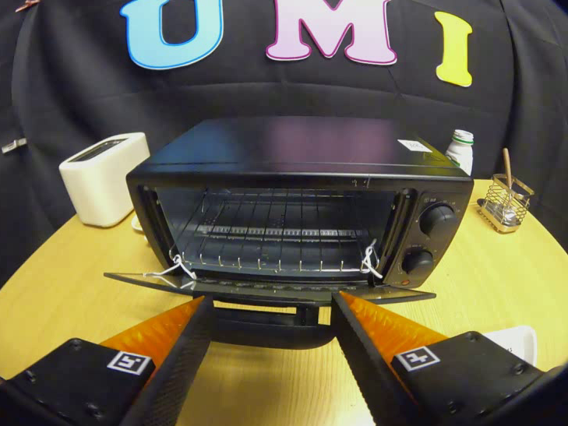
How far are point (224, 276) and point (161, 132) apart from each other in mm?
565

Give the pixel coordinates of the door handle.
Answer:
(273,317)

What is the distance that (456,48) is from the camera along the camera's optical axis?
0.497m

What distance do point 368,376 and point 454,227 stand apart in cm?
20.5

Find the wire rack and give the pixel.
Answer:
(273, 234)

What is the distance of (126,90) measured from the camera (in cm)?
53.8

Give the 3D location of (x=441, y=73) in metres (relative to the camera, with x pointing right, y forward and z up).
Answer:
(0.494, 0.559, 0.479)

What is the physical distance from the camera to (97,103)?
521 millimetres

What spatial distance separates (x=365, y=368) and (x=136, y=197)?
238mm

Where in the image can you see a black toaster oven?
(300, 210)

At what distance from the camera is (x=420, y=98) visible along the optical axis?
2.015 ft

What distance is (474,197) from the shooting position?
19.23 inches

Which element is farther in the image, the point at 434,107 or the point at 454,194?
the point at 434,107

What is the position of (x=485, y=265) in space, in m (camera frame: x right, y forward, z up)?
(0.325, 0.309, -0.105)

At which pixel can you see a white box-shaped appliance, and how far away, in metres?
(106,177), 0.373 metres

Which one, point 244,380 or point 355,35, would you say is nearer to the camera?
point 244,380

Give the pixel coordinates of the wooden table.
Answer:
(518, 272)

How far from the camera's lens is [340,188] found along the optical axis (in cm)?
19.6

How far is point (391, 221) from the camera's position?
229 mm

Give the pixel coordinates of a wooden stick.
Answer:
(507, 164)

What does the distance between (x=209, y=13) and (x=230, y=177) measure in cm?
62.6

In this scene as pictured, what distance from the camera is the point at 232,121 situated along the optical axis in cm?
34.6

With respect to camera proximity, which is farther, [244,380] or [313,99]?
[313,99]
